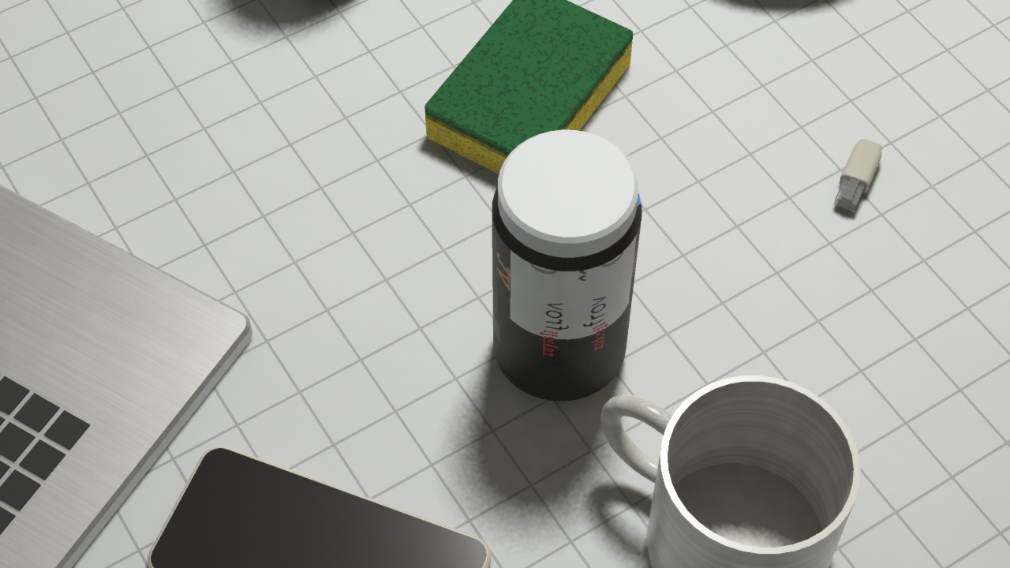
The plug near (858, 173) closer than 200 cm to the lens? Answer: yep
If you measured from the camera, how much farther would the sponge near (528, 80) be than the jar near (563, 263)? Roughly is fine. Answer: 18 cm
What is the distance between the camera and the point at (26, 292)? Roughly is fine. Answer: 88 cm
